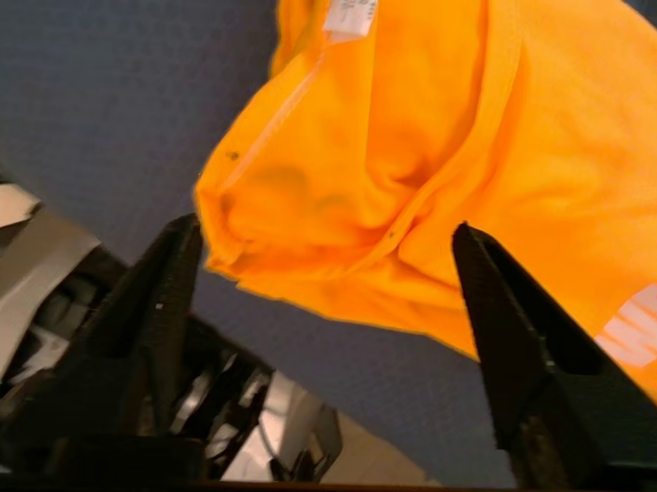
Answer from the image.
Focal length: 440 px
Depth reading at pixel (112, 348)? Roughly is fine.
76 mm or so.
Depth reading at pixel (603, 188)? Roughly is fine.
178 mm or so.
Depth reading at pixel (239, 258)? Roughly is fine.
197 mm or so.
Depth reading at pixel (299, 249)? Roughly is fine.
192 mm or so.
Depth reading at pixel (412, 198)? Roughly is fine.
177 mm or so.
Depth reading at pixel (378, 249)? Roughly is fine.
181 mm or so.
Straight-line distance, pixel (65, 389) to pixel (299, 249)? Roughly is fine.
131 mm
